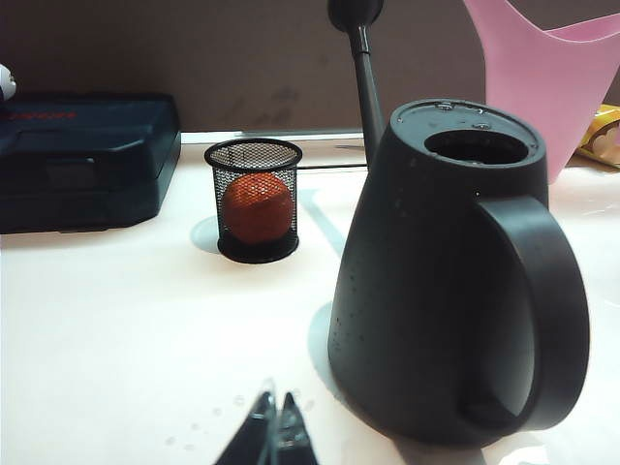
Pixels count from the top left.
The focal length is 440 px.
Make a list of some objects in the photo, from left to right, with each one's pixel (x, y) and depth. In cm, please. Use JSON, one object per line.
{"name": "white round object", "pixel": [8, 85], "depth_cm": 52.8}
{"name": "dark blue case", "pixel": [90, 162], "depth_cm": 42.9}
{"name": "black mesh cup", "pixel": [255, 179], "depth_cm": 38.3}
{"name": "red ball", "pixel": [257, 208], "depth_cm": 39.1}
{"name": "black spoon", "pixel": [354, 17], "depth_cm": 39.9}
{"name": "black kettle", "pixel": [459, 314], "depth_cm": 21.4}
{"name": "pink plastic container", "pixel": [556, 80], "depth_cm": 51.2}
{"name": "yellow snack bag", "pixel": [599, 143], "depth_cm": 66.7}

